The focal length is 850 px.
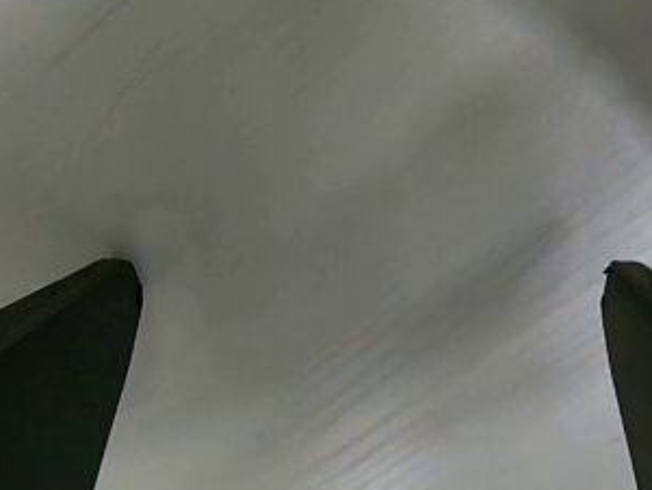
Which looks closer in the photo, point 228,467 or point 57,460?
point 57,460

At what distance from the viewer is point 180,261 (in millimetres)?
149

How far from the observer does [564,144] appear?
147 millimetres

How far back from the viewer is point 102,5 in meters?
0.12

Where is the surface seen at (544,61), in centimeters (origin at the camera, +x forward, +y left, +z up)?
(13.5, -3.6, 3.0)

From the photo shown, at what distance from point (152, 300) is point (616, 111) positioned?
3.45 inches

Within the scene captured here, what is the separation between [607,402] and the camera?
20.0 cm

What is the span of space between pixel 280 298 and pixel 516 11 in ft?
0.22

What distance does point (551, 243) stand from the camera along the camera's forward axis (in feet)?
0.53

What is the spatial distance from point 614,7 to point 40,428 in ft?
0.34

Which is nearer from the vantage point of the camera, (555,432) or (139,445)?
(139,445)

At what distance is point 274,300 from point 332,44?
0.172 feet

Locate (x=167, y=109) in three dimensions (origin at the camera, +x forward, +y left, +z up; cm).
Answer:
(12.9, 2.4, 2.1)

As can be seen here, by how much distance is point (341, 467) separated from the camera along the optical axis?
0.645 ft

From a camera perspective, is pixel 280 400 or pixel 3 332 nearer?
pixel 3 332

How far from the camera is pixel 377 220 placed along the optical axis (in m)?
0.15

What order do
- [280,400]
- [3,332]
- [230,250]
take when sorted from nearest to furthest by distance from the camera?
[3,332], [230,250], [280,400]

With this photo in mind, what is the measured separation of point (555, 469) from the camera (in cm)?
21.4

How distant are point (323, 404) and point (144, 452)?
0.04m

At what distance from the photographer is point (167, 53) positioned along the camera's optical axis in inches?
4.86

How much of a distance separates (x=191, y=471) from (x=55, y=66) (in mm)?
99

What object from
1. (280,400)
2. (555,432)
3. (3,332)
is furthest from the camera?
(555,432)

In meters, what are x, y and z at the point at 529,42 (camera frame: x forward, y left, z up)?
(0.132, -0.033, 0.032)
